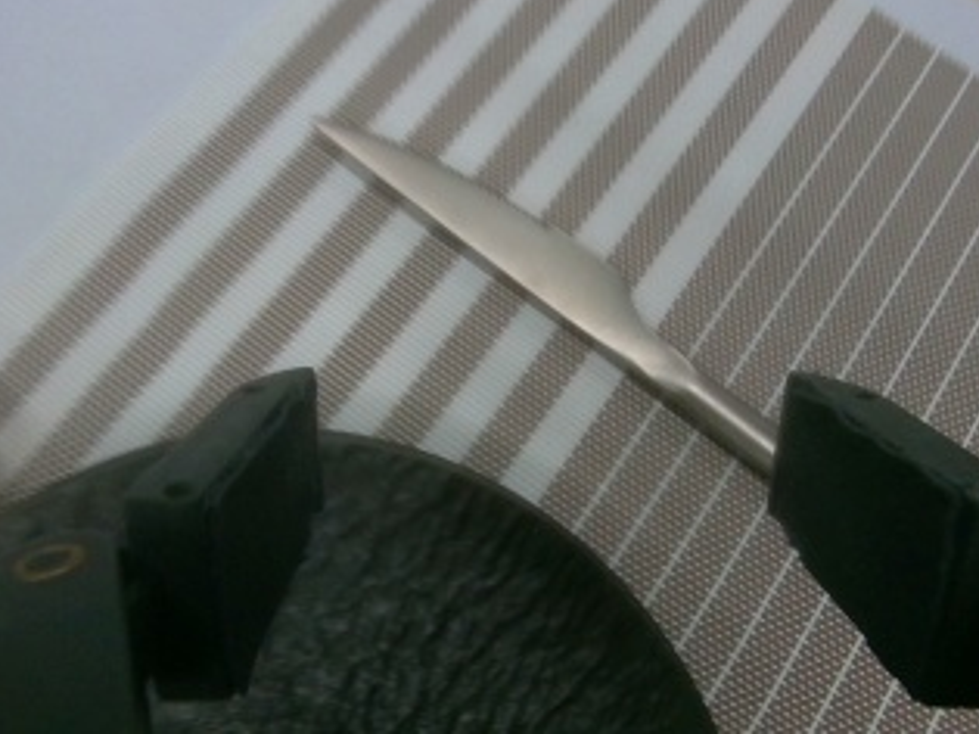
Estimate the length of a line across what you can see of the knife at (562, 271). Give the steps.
Real size ≈ 2.1 cm
Opposite edges: (539, 303), (582, 246)
Size in pixels = √((582 − 539)² + (303 − 246)²) = 71 px
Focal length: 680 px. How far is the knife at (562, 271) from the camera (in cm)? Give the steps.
Distance from the camera = focal length × real size / size in pixels = 680 × 2.1 / 71 = 20.1 cm
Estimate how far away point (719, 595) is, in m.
0.177
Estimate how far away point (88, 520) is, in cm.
15.0
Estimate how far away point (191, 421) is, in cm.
17.9
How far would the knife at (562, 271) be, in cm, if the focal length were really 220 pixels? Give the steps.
Distance from the camera = focal length × real size / size in pixels = 220 × 2.1 / 71 = 6.5 cm
